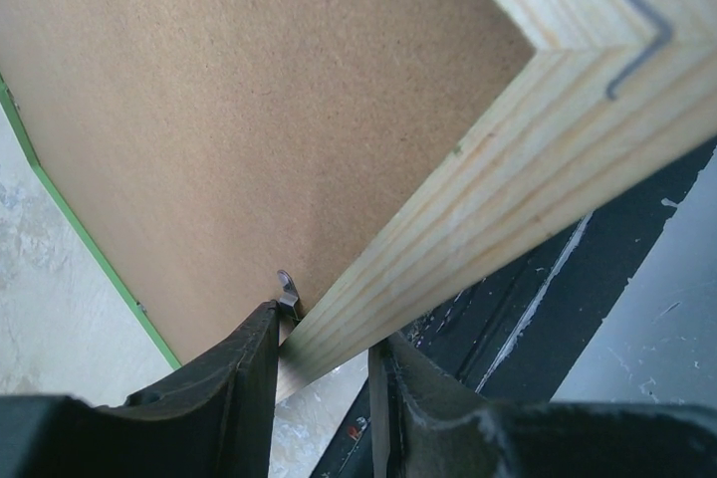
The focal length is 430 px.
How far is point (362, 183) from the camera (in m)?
0.113
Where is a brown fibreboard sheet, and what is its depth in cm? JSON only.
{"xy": [245, 124], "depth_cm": 13.7}
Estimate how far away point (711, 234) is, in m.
0.299
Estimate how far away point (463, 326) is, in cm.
34.6
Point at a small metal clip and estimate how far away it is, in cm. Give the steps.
Pixel: (289, 301)
Opposite edges: (284, 271), (291, 317)
Size in the image = sqrt((291 - 284)^2 + (317 - 271)^2) = 47 px
Real size ≈ 1.8 cm
Depth = focal length * real size / size in the image = 430 * 1.8 / 47 = 16.5 cm
